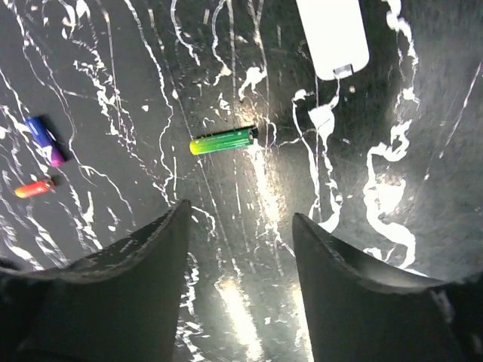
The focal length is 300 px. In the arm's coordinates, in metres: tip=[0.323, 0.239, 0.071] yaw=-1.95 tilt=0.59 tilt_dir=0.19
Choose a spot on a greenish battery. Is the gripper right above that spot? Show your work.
Greenish battery: pixel (223, 141)
Going straight down, the gripper lands at: (271, 181)
Offset right in the picture ~ -0.029 m
Offset up in the picture ~ 0.028 m
Picture right, in the arm's axes = (cos(yaw), sin(yaw)) = (cos(-1.95), sin(-1.95)) = (-0.370, -0.929)
Picture up, in the arm's axes = (-sin(yaw), cos(yaw)) = (0.929, -0.370)
Move = offset right * picture right + offset up * picture up = -0.029 * (-0.370, -0.929) + 0.028 * (0.929, -0.370) = (0.037, 0.017) m
Goal = tip + move = (0.323, 0.239) + (0.037, 0.017) = (0.360, 0.256) m
Distance to move = sqrt(0.037**2 + 0.017**2) = 0.041 m
Lined up (within 0.02 m)? 0.041 >= 0.02, so no
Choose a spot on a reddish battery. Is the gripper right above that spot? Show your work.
Reddish battery: pixel (33, 188)
Going straight down, the gripper lands at: (271, 181)
Offset right in the picture ~ -0.222 m
Offset up in the picture ~ -0.028 m
Picture right, in the arm's axes = (cos(yaw), sin(yaw)) = (cos(-1.95), sin(-1.95)) = (-0.370, -0.929)
Picture up, in the arm's axes = (-sin(yaw), cos(yaw)) = (0.929, -0.370)
Move = offset right * picture right + offset up * picture up = -0.222 * (-0.370, -0.929) + (-0.028) * (0.929, -0.370) = (0.056, 0.217) m
Goal = tip + move = (0.323, 0.239) + (0.056, 0.217) = (0.379, 0.456) m
Distance to move = sqrt(0.056**2 + 0.217**2) = 0.224 m
Lined up (within 0.02 m)? 0.224 >= 0.02, so no
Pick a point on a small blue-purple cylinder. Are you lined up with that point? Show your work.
Small blue-purple cylinder: pixel (45, 141)
Going straight down, the gripper lands at: (271, 181)
Offset right in the picture ~ -0.189 m
Offset up in the picture ~ 0.018 m
Picture right, in the arm's axes = (cos(yaw), sin(yaw)) = (cos(-1.95), sin(-1.95)) = (-0.370, -0.929)
Picture up, in the arm's axes = (-sin(yaw), cos(yaw)) = (0.929, -0.370)
Move = offset right * picture right + offset up * picture up = -0.189 * (-0.370, -0.929) + 0.018 * (0.929, -0.370) = (0.087, 0.169) m
Goal = tip + move = (0.323, 0.239) + (0.087, 0.169) = (0.410, 0.408) m
Distance to move = sqrt(0.087**2 + 0.169**2) = 0.190 m
Lined up (within 0.02 m)? 0.190 >= 0.02, so no
